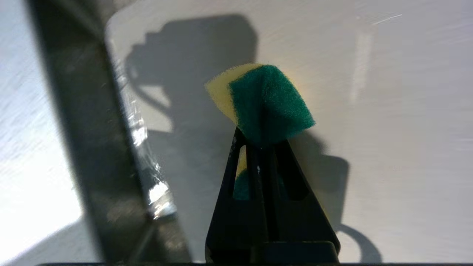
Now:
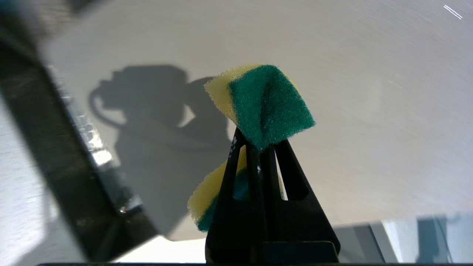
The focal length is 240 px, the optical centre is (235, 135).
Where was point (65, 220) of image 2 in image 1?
[95, 236]
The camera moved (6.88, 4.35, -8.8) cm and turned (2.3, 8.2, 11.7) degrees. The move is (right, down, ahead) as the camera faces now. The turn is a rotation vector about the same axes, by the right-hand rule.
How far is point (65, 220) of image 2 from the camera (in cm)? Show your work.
Same point in image 1: (95, 236)
Lens distortion: small
Corrected for the turn = (95, 236) rotated by (-2.3, -8.2, -11.7) degrees = (69, 291)
Parallax in y = 291 - 220 = 71 px
Pixels from centre = 291 - 135 = 156 px
Depth = (focal length * move down - pixels from centre * move ahead) / parallax = (240 * 4.35 - 156 * (-8.8)) / 71 = (1044 - (-1372.8)) / 71 = 2416.8 / 71 = 34.0 cm
